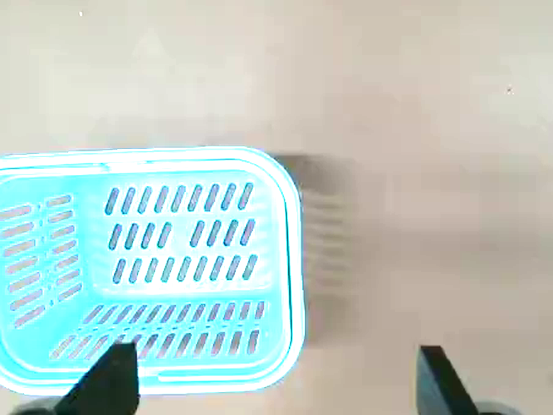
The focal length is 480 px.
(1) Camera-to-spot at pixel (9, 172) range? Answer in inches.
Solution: 17.7
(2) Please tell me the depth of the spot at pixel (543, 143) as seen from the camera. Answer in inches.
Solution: 22.6
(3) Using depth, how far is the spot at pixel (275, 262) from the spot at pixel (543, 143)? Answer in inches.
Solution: 14.7
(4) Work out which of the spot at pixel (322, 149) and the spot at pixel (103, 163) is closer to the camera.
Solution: spot at pixel (103, 163)
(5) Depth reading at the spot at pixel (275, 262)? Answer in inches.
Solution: 24.6
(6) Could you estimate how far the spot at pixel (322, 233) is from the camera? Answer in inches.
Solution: 24.2
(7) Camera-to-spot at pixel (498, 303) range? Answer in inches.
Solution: 24.1
